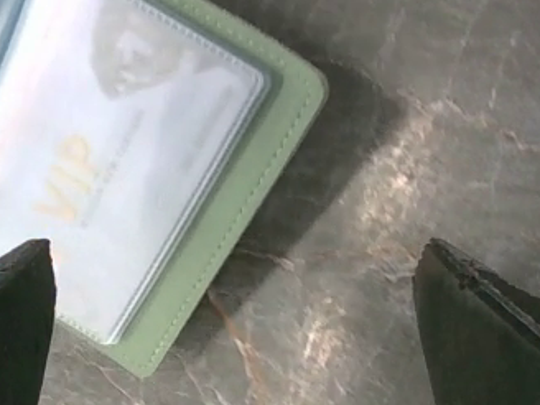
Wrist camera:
Prompt: So how far is the spot at (x=28, y=121) from the spot at (x=491, y=282)? Give it in inches. A rough figure will do.
Response: 5 inches

Prompt: So how far is the spot at (x=400, y=96) from the spot at (x=486, y=320)? Give it in inches. A rough figure will do.
Response: 4 inches

Prompt: So how far is the spot at (x=359, y=267) from the spot at (x=96, y=206)? Give it in inches. A rough figure will do.
Response: 3 inches

Prompt: Looking at this photo, what's the depth of the spot at (x=491, y=282)? Give it in inches. A rough figure will do.
Response: 5 inches

Prompt: Which sits in front relative to the camera, the spot at (x=486, y=320) or the spot at (x=28, y=121)?
Response: the spot at (x=486, y=320)

Prompt: the depth at the spot at (x=96, y=206)? Give it in inches. A rough figure will do.
Response: 7 inches

Prompt: How far is the spot at (x=359, y=267) from where the picture was taken? Give it in inches. A rough figure will do.
Response: 7 inches

Prompt: How far from the camera would you say the spot at (x=127, y=252) is? Give it in inches. A rough figure will do.
Response: 7 inches

